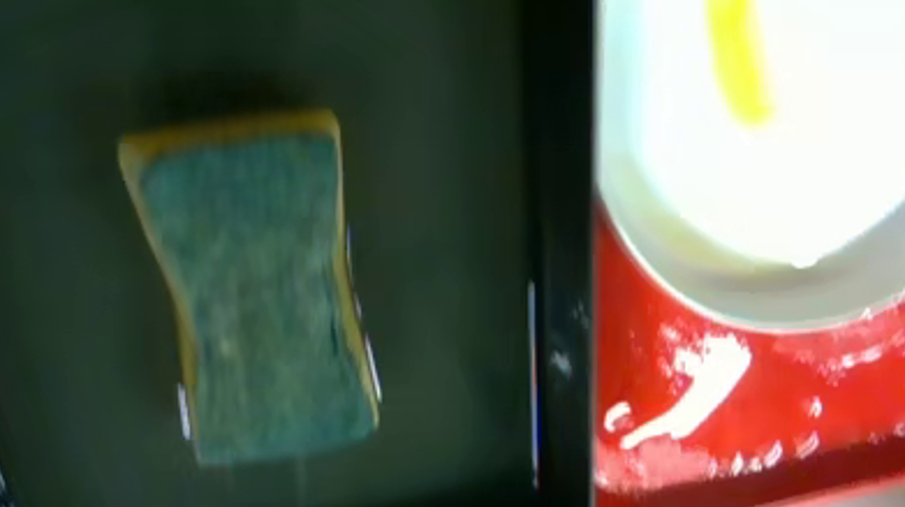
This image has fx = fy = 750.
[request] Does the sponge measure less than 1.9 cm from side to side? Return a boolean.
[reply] false
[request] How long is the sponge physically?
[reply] 9.6 cm
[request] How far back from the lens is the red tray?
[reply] 31.6 cm
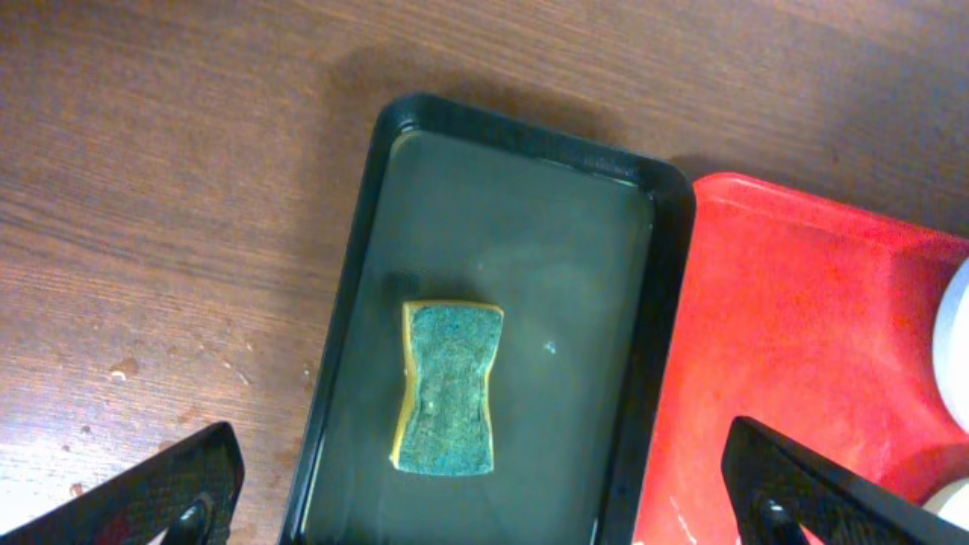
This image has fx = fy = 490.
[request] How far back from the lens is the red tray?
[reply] 34.6 cm
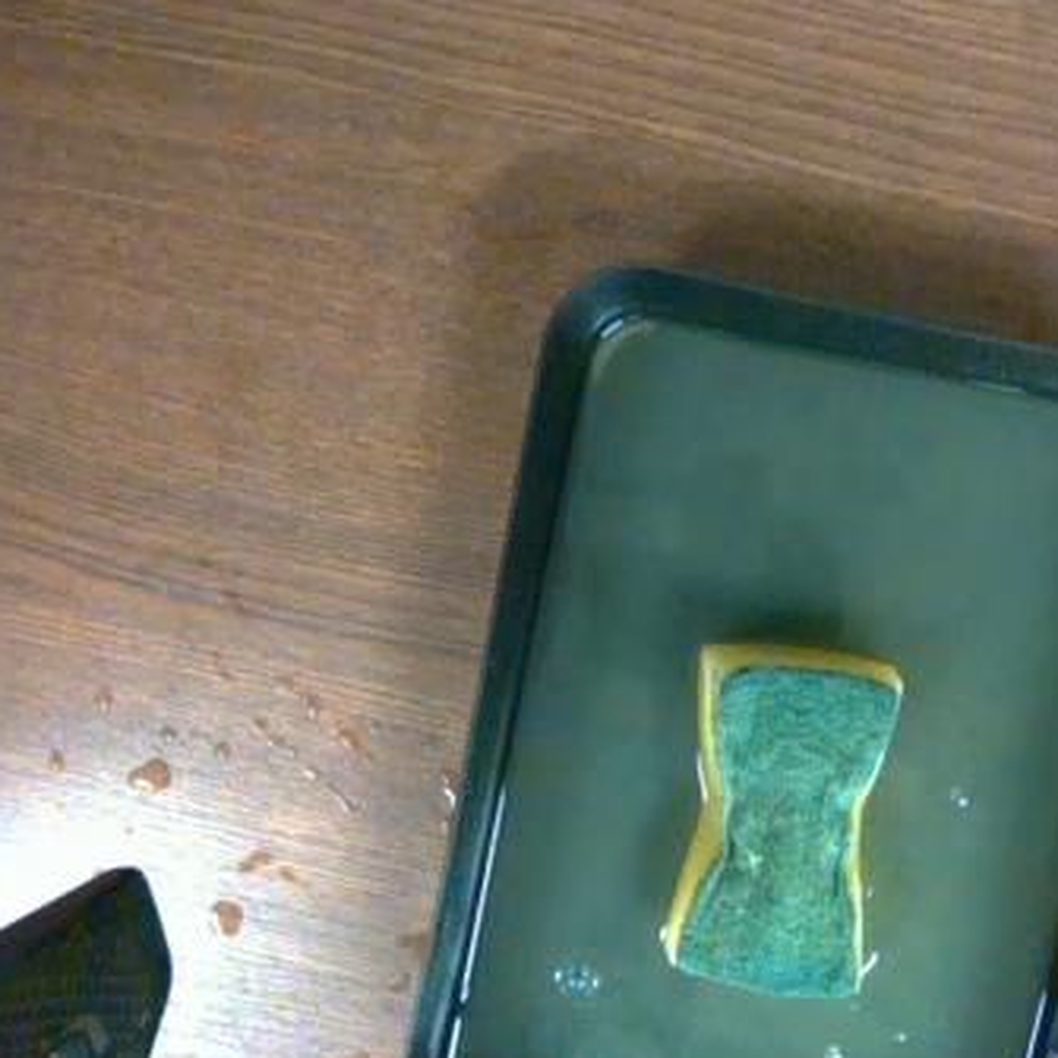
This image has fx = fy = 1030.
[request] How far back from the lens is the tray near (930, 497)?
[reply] 30.4 cm
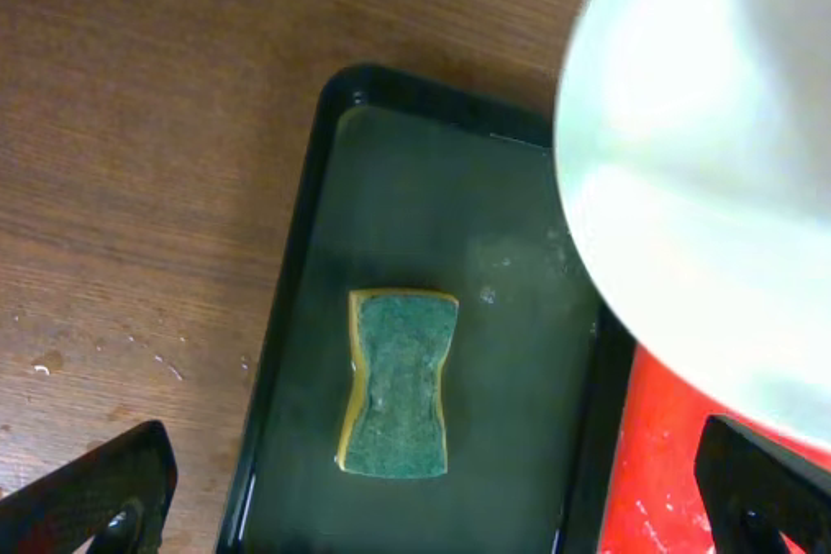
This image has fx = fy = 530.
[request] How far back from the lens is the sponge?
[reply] 27.1 cm
